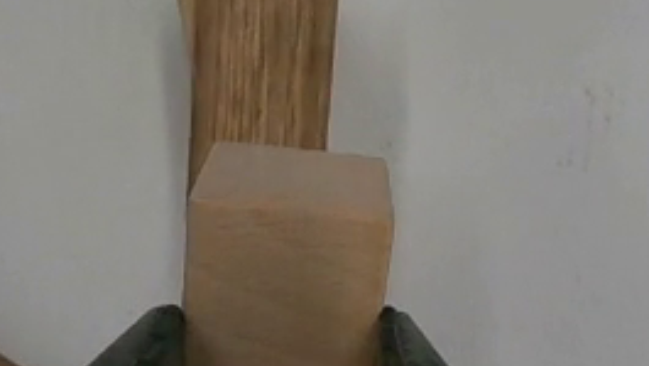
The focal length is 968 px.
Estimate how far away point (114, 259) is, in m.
0.302
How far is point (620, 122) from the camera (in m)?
0.307
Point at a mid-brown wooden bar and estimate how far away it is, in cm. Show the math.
Location: (265, 45)
Edge pixels: (192, 68), (331, 59)
Size in the image = √((331 − 192)² + (68 − 59)²) = 139 px
Real size ≈ 3.0 cm
Distance from the camera = focal length × real size ÷ size in the image = 968 × 3.0 ÷ 139 = 20.9 cm
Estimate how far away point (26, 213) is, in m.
0.297
